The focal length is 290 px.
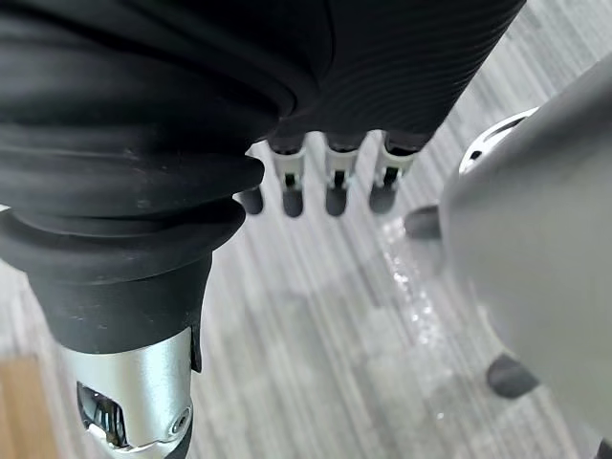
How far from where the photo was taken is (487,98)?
0.591 m

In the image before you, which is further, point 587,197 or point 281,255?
point 281,255

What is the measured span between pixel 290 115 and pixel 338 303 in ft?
1.741

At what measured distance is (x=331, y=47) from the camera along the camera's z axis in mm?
61

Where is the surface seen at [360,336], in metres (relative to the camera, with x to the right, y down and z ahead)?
(0.118, 0.182, 0.566)

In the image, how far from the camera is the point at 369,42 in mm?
61

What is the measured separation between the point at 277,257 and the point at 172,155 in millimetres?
552

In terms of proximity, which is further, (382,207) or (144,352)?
(382,207)

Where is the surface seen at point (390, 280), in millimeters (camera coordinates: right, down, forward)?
(179, 75, 569)

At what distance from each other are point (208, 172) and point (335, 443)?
63.0cm

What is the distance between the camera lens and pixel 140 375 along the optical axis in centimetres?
7.8

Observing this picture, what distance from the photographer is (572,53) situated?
0.590 metres

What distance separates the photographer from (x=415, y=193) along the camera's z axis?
1.895ft

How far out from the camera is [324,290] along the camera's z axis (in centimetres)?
58.4

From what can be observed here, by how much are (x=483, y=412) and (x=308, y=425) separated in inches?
12.63

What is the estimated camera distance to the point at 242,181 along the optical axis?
0.226 feet

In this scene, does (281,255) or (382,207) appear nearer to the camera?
(382,207)

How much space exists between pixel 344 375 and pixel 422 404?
0.488 feet

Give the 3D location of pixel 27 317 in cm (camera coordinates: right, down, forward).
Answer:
(-69.1, 19.1, 72.8)

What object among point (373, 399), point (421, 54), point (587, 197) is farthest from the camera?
point (373, 399)

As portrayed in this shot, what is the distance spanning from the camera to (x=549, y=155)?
0.179 meters

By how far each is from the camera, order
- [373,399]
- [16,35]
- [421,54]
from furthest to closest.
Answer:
[373,399]
[421,54]
[16,35]

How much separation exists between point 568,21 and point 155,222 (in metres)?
0.943
